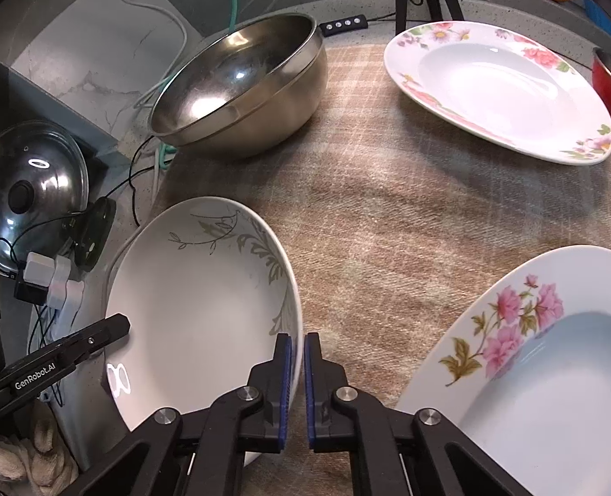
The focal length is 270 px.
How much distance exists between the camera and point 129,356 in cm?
16.3

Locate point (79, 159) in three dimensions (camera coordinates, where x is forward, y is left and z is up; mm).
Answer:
(364, 437, 189)

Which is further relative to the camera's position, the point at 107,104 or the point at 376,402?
the point at 107,104

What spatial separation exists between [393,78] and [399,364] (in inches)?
6.38

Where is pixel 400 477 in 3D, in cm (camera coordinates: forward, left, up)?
(4.0, -2.2, -5.0)

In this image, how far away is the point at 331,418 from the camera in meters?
0.067

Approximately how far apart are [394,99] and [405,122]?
0.029 meters

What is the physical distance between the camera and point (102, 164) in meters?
0.436

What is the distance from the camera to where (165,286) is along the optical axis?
0.600 ft

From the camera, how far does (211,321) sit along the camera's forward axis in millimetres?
160

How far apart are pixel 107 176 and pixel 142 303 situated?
0.416m

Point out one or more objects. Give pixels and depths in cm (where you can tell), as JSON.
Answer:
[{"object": "pot lid", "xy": [27, 196]}, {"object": "mat", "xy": [382, 212], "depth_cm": 14.5}, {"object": "large steel bowl", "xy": [239, 87]}]

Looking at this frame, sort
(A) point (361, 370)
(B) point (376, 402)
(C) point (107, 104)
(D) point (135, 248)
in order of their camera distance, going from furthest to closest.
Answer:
(C) point (107, 104) → (D) point (135, 248) → (A) point (361, 370) → (B) point (376, 402)

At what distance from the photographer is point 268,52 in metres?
0.181

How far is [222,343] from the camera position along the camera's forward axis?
15.2cm

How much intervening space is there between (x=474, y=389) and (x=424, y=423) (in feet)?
0.136

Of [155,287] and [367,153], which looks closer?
[367,153]

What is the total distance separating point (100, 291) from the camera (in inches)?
11.61
